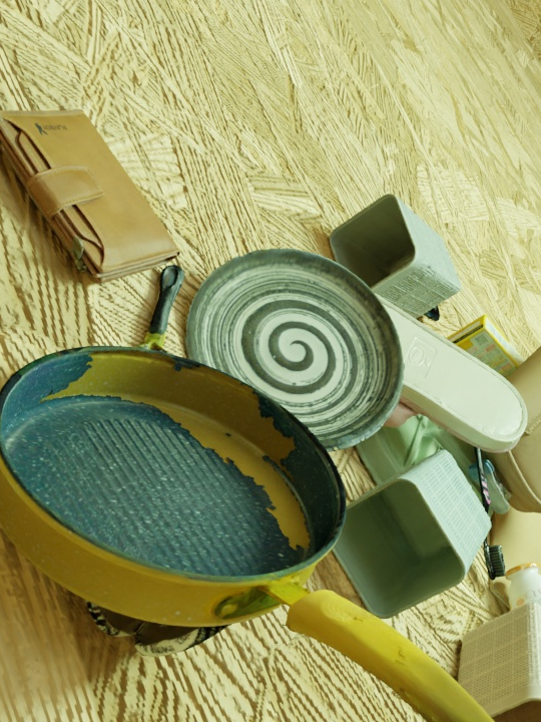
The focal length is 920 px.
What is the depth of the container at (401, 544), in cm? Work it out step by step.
Opposite edges: (346, 575), (480, 500)
Physical size ≈ 12.3 cm
Size in the image = √((480 - 346)² + (575 - 500)²) = 154 px
Distance = focal length × physical size / size in the image = 920 × 12.3 / 154 = 73.5 cm
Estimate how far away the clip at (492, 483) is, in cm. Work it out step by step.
Opposite edges: (475, 464), (500, 514)
Physical size ≈ 5.4 cm
Size in the image = √((500 - 475)² + (514 - 464)²) = 56 px
Distance = focal length × physical size / size in the image = 920 × 5.4 / 56 = 88.7 cm
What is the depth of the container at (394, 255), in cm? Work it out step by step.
Opposite edges: (354, 215), (444, 300)
Physical size ≈ 13.2 cm
Size in the image = √((444 - 354)² + (300 - 215)²) = 124 px
Distance = focal length × physical size / size in the image = 920 × 13.2 / 124 = 97.9 cm
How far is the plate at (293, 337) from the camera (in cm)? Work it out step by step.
Opposite edges: (207, 276), (398, 402)
Physical size ≈ 18.1 cm
Size in the image = √((398 - 207)² + (402 - 276)²) = 229 px
Distance = focal length × physical size / size in the image = 920 × 18.1 / 229 = 72.7 cm
